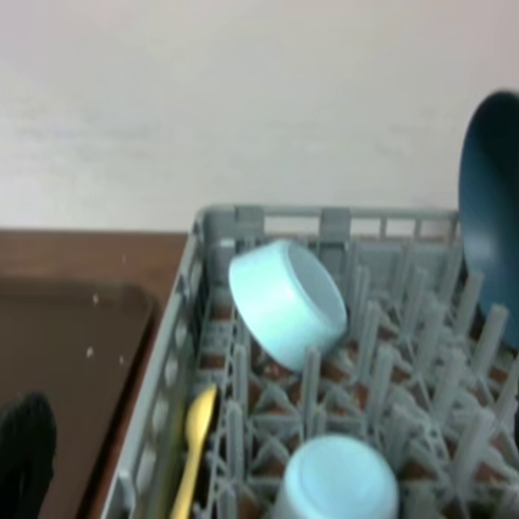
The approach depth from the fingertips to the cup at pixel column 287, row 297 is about 24.6 cm.
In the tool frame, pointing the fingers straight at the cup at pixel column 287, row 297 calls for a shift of 0.8 cm to the right and 10.8 cm down.
